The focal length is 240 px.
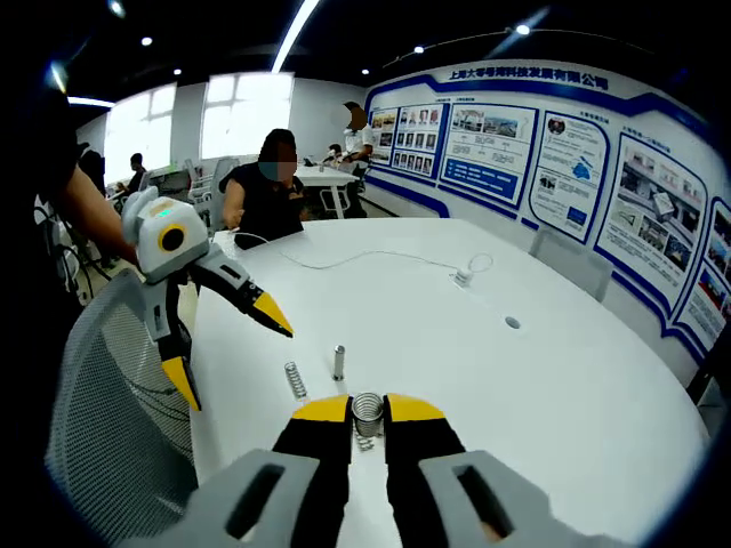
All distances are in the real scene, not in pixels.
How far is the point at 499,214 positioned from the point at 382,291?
2.196 metres

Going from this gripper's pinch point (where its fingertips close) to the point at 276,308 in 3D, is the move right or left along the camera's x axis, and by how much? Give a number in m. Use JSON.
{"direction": "left", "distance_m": 0.091}

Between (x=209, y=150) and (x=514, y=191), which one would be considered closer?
(x=514, y=191)

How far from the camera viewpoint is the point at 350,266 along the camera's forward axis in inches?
22.87

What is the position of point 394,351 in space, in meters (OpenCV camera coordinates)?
(0.039, 0.106, 0.363)

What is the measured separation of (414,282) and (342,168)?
8.081 feet

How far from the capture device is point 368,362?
33.7 cm

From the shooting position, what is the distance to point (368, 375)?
316mm

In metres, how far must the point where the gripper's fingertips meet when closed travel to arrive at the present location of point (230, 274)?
0.182

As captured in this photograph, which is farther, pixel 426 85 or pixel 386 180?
pixel 386 180

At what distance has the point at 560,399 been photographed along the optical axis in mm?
277

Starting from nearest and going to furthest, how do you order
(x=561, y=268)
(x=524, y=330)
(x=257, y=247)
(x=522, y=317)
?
(x=524, y=330) < (x=522, y=317) < (x=257, y=247) < (x=561, y=268)

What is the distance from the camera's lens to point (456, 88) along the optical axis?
2.064 m

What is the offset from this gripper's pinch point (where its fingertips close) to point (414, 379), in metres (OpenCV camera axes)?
(0.058, 0.075, 0.191)

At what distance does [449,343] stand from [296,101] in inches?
189.84

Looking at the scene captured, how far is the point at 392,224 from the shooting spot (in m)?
0.932

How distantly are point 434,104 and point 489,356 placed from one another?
331.8cm

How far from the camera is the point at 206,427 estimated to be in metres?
0.197

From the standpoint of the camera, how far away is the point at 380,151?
12.459 feet

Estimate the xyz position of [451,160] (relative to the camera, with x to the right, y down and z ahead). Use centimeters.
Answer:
(98.6, -147.4, 251.0)

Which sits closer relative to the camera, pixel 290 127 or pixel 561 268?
pixel 561 268

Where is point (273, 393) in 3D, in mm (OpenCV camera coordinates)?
(-123, 141, 266)

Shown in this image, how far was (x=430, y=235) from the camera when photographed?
87.2 centimetres

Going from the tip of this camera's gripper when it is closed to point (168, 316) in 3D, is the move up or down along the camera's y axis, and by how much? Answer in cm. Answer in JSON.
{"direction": "up", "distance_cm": 3.1}

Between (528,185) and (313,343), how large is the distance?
2314 millimetres

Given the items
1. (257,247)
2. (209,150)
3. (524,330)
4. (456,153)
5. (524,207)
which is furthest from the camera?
(209,150)

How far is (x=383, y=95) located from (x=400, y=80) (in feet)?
1.813
